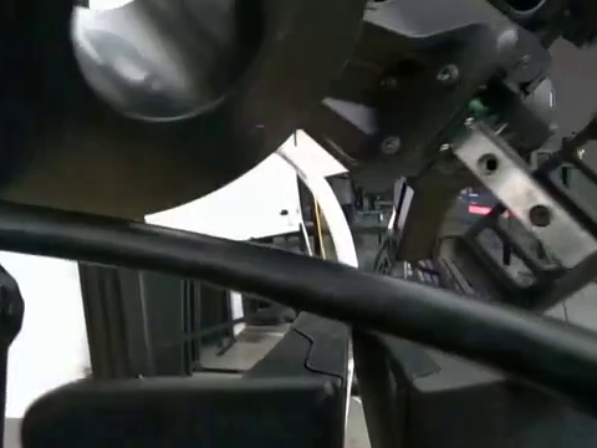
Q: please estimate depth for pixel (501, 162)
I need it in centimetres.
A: 11.6 centimetres, roughly.
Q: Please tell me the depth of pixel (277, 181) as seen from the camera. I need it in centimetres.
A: 296.5 centimetres, roughly.
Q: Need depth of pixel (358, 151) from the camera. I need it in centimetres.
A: Roughly 12.9 centimetres.
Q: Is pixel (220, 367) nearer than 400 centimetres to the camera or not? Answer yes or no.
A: Yes.
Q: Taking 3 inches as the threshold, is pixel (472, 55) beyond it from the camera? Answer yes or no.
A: Yes.
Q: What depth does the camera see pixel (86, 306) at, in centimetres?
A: The depth is 46.4 centimetres.
